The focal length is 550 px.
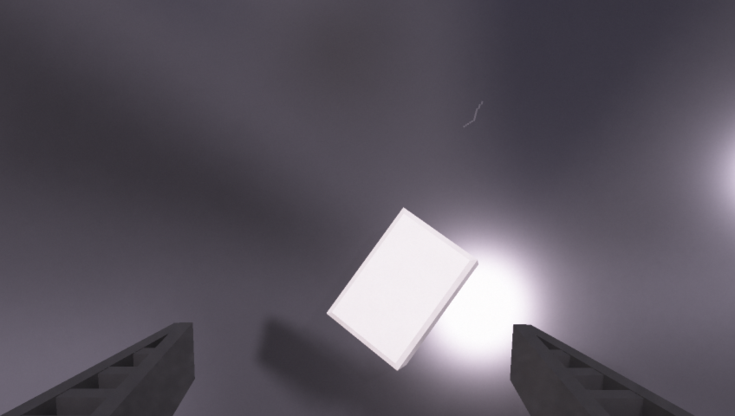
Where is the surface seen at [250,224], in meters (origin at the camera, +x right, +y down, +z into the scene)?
(-0.034, 0.005, 0.158)

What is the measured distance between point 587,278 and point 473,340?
32mm

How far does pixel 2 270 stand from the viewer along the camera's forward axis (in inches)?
6.84

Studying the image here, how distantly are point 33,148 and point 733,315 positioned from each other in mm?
206

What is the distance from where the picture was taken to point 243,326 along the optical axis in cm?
15.3

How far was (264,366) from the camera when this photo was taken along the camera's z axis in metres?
0.15

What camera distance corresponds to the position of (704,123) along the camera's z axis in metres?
0.14

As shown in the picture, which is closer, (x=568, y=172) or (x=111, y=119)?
(x=568, y=172)

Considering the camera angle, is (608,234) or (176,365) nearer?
(176,365)

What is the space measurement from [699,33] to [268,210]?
12.4cm

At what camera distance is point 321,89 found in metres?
0.16

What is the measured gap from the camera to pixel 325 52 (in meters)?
0.16

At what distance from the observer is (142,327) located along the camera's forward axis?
6.30 inches

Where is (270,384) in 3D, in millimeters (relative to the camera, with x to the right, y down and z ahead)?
(-26, 48, 149)

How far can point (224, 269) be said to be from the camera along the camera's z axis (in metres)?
0.16

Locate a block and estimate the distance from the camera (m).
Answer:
[402, 289], 0.129 m

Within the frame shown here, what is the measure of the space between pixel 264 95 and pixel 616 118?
98mm

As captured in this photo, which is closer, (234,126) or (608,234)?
(608,234)
